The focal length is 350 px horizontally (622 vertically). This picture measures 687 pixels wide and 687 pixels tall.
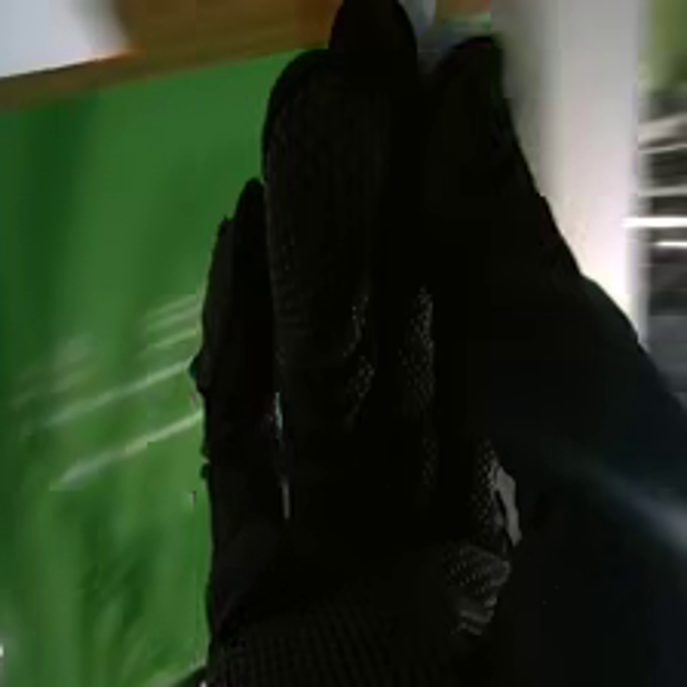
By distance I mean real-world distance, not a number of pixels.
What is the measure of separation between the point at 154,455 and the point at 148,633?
0.36 m

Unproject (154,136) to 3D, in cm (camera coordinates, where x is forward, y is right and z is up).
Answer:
(105.0, -58.6, 35.1)

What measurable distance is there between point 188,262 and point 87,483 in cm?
49.2

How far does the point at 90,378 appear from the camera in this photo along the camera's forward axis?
1046mm

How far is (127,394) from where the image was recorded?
1091 millimetres

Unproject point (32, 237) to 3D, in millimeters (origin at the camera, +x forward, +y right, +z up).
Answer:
(959, -879, 162)

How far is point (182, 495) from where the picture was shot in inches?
46.70

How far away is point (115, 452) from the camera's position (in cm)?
109.0

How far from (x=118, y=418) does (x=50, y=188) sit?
1.355 ft

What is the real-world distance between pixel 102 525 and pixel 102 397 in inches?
9.34

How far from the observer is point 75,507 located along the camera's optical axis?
1059 mm

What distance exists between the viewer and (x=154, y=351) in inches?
43.81

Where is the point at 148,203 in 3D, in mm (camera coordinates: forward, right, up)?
(1065, -613, 239)

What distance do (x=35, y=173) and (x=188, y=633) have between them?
951 mm

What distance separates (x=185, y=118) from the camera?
1.08 m

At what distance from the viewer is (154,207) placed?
1073mm

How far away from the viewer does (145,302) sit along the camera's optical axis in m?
1.09

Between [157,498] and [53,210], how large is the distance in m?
0.57
